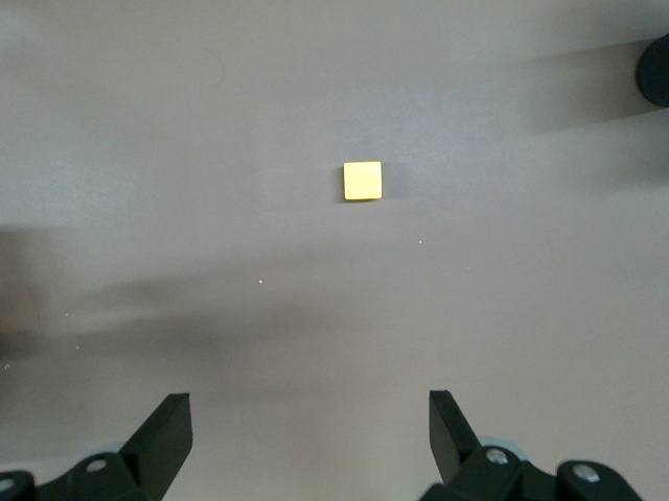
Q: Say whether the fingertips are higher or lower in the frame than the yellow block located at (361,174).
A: lower
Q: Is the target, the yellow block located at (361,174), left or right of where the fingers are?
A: right
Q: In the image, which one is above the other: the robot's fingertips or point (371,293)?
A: point (371,293)
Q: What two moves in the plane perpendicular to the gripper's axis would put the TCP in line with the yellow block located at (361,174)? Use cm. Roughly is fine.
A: right 5, up 12
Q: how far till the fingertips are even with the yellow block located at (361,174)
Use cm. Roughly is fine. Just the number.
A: 40
